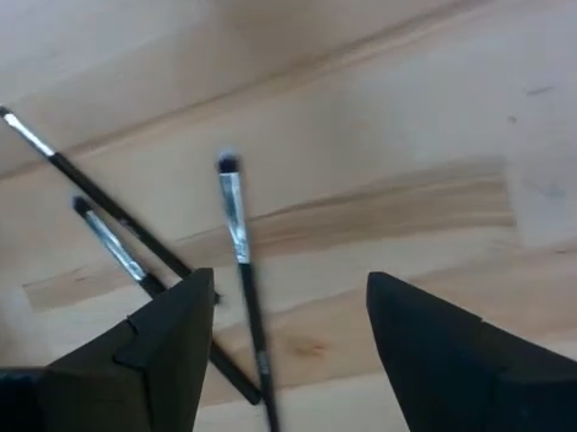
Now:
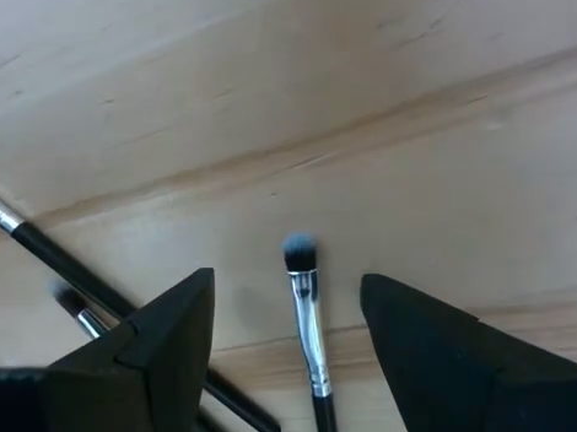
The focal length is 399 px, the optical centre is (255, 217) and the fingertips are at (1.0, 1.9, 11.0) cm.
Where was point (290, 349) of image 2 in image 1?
[224, 233]
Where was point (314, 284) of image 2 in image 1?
[237, 184]
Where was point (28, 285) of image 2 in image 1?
[56, 199]
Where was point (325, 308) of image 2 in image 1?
[247, 202]
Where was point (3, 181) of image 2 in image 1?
[46, 125]
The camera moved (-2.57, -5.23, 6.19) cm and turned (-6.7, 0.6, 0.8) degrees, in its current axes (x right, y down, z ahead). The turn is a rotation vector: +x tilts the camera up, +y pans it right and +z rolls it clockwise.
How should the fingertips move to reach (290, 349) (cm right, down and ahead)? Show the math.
Match in image 1: (224, 233)
Lens distortion: small
Corrected for the turn = (224, 233) rotated by (6.7, -0.6, -0.8) degrees = (220, 187)
Disparity in y = 187 - 349 = -162 px
Pixels from centre = 187 - 217 = -30 px
Depth = (focal length * move down - pixels from centre * move ahead) / disparity = (399 * (-5.23) - (-30) * 6.19) / (-162) = (-2086.77 - (-185.7)) / (-162) = -1901.07 / (-162) = 11.7 cm
Right of the camera = (x - centre x) * depth / focal length = (290 - 255) * 11.7 / 399 = 1.0 cm
Down from the camera = (y - centre y) * depth / focal length = (349 - 217) * 11.7 / 399 = 3.9 cm
From the fingertips = (right, down, depth) - fingertips = (1.0, 3.9, 11.7) - (1.0, 1.9, 11.0) = (0.0, 2.0, 0.7) cm
If I closed now, would that point be between the fingertips? no
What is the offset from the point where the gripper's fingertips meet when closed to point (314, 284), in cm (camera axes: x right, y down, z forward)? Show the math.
Match in image 1: (237, 184)
Lens distortion: small
Corrected for the turn = (237, 184) rotated by (6.7, -0.6, -0.8) degrees = (232, 137)
Disparity in y = 137 - 284 = -147 px
Pixels from centre = 137 - 217 = -80 px
Depth = (focal length * move down - pixels from centre * move ahead) / disparity = (399 * (-5.23) - (-80) * 6.19) / (-147) = (-2086.77 - (-495.2)) / (-147) = -1591.57 / (-147) = 10.8 cm
Right of the camera = (x - centre x) * depth / focal length = (314 - 255) * 10.8 / 399 = 1.6 cm
Down from the camera = (y - centre y) * depth / focal length = (284 - 217) * 10.8 / 399 = 1.8 cm
From the fingertips = (right, down, depth) - fingertips = (1.6, 1.8, 10.8) - (1.0, 1.9, 11.0) = (0.6, -0.1, -0.2) cm
If I closed now, would that point be between the fingertips? yes
